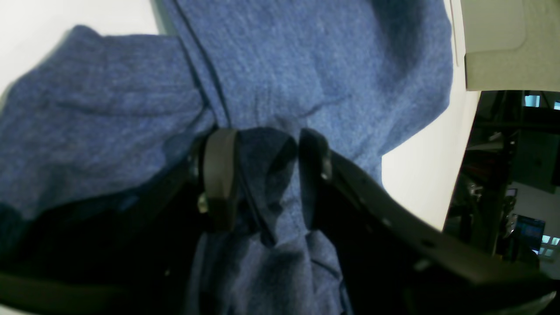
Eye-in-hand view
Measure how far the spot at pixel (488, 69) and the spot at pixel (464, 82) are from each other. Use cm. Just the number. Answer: 4.2
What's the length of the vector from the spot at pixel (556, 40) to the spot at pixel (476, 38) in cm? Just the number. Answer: 10.8
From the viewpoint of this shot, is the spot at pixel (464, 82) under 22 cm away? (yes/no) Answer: no
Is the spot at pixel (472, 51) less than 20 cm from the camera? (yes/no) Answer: no
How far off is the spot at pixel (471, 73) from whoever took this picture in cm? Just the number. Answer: 47.9
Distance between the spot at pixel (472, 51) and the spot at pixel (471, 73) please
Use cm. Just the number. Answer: 4.5
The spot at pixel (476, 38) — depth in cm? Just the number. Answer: 43.7
